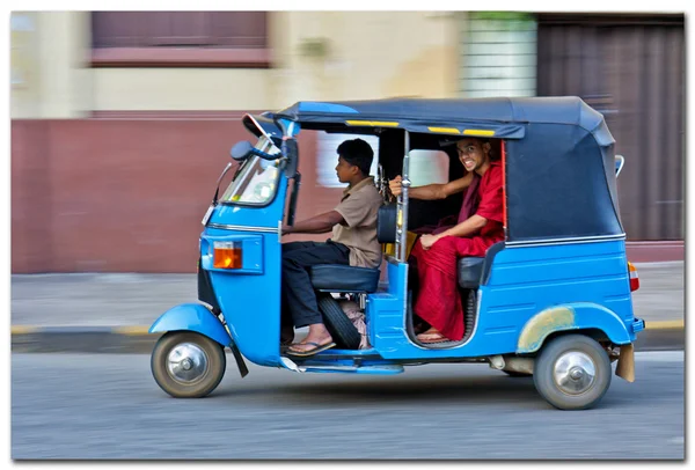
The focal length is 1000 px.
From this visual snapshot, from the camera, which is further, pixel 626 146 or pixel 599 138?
pixel 626 146

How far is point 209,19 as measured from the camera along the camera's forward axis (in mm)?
10336

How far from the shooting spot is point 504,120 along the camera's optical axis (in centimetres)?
573

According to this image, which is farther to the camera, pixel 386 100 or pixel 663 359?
pixel 663 359

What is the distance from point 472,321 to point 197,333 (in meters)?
1.64

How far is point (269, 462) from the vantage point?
15.9ft

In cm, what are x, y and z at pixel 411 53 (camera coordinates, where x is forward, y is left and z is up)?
(1017, -66, 185)

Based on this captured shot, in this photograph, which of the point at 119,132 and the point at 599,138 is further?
the point at 119,132

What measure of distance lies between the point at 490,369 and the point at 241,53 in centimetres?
466

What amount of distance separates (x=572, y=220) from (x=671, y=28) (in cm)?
591

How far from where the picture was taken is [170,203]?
10258 millimetres

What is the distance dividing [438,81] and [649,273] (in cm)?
296

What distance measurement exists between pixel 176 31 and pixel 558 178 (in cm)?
569

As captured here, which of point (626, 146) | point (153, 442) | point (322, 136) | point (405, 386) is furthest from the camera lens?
point (626, 146)

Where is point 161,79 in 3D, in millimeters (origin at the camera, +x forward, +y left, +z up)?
(10250, 1910, 1601)

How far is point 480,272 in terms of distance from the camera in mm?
5785

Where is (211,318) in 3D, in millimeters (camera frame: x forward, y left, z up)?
(5961, 813, -502)

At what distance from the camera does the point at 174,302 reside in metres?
8.97

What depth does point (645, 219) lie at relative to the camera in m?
11.0

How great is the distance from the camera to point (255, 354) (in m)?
5.84

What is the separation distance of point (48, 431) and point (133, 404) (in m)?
0.68

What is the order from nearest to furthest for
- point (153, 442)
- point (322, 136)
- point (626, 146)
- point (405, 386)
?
point (153, 442), point (405, 386), point (322, 136), point (626, 146)

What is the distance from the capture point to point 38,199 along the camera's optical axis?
10.2m
